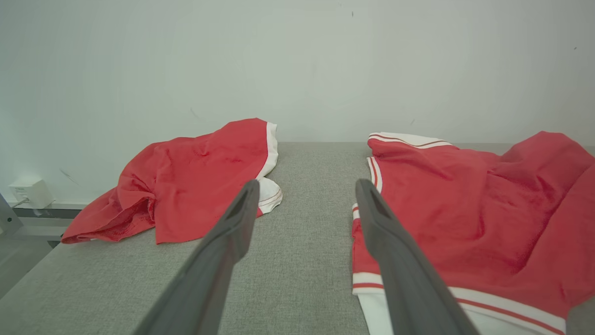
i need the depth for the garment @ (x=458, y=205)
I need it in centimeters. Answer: Around 26 cm.
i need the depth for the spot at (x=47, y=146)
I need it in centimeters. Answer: Around 68 cm.
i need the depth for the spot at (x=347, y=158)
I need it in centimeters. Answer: Around 40 cm.
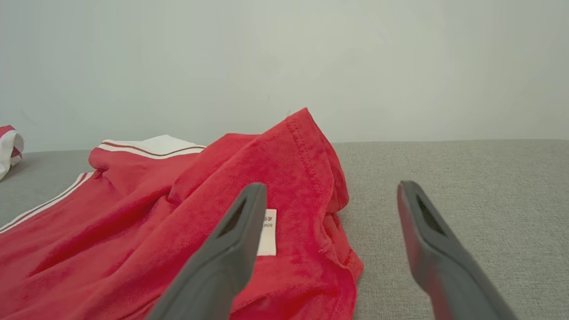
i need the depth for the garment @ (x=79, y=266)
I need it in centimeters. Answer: Around 29 cm.
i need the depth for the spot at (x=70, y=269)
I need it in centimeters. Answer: Around 29 cm.
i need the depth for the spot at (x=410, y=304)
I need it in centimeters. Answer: Around 20 cm.
